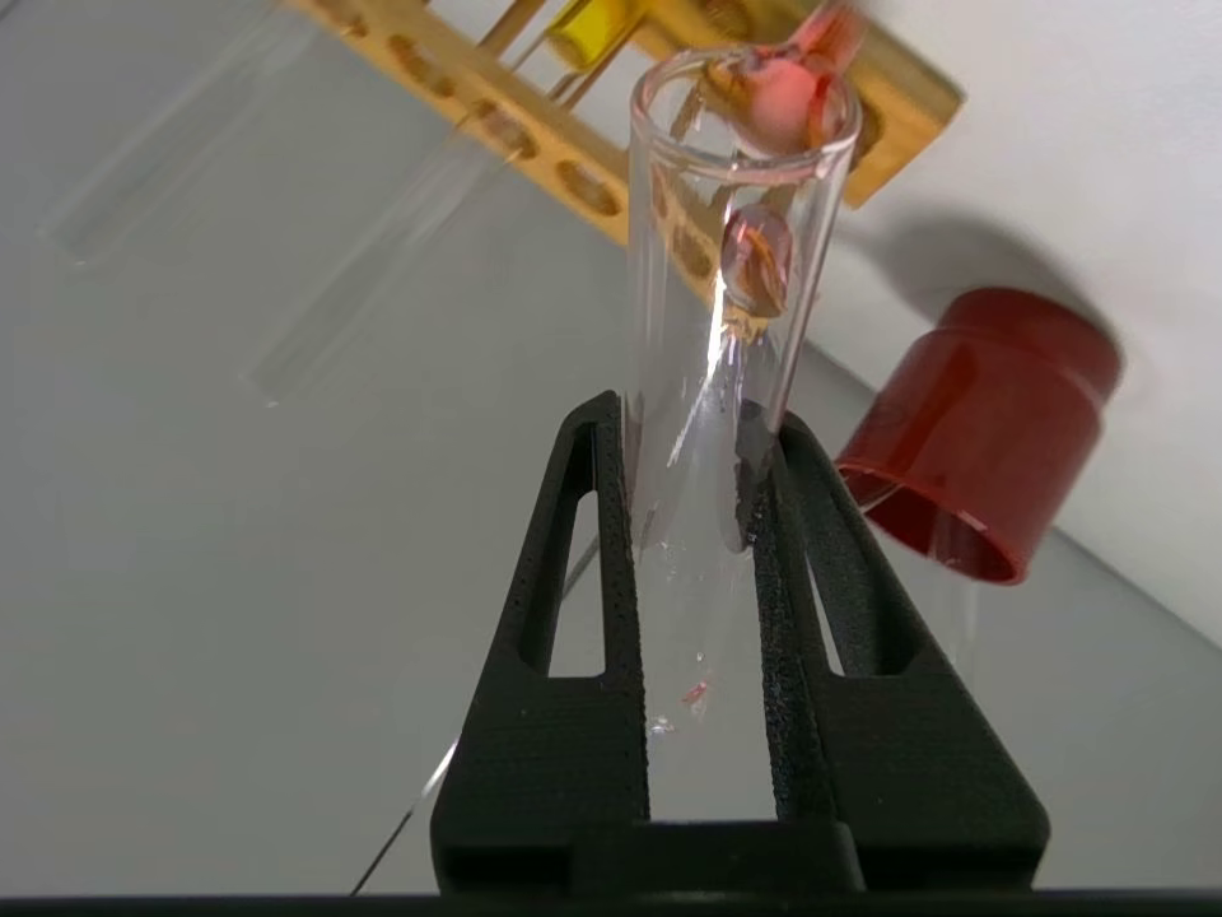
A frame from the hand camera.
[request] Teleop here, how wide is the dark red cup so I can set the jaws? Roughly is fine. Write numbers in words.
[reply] Seven centimetres
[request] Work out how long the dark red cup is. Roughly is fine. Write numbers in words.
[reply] Eleven centimetres
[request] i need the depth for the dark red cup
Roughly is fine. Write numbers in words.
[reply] Twenty-eight centimetres
